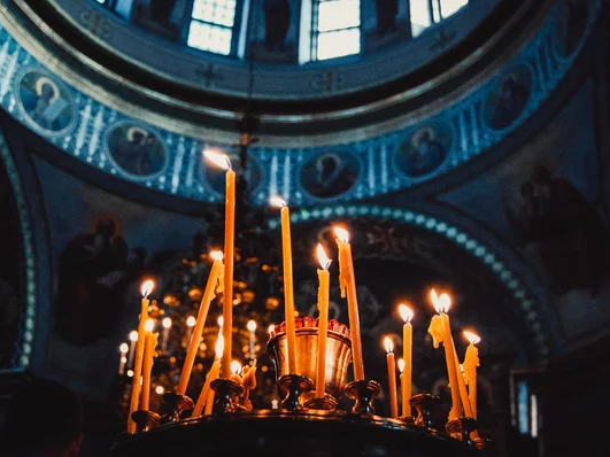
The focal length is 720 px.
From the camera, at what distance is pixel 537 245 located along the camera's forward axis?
8618 mm

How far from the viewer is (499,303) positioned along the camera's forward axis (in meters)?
8.99

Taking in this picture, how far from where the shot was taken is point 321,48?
465 inches

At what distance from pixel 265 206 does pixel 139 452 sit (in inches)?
342

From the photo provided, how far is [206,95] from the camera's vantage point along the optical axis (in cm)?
1086

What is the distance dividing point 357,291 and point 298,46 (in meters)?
4.31

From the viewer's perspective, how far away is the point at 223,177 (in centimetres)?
1067

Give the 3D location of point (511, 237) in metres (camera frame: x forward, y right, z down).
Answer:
(8.94, 2.58, 0.11)

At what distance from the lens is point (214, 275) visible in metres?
2.39

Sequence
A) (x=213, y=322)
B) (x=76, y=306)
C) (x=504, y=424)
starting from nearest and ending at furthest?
(x=213, y=322) < (x=504, y=424) < (x=76, y=306)

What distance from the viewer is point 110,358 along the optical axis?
32.0 feet

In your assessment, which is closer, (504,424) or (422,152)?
(504,424)

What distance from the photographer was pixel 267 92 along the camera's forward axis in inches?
440

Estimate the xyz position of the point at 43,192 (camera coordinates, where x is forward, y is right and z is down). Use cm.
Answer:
(940, -343, -47)

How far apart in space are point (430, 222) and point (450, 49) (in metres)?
2.43

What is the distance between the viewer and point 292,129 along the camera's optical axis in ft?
35.9

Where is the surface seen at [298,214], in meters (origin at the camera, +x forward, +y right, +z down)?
(10.20, -0.10, -0.20)

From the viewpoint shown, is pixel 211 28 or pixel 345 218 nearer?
pixel 345 218

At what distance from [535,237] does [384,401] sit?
282 centimetres

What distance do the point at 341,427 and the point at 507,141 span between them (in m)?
7.96

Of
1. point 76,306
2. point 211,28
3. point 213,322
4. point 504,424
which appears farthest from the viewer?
point 211,28

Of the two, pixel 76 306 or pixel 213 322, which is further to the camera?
pixel 76 306

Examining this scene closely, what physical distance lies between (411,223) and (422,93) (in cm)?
194
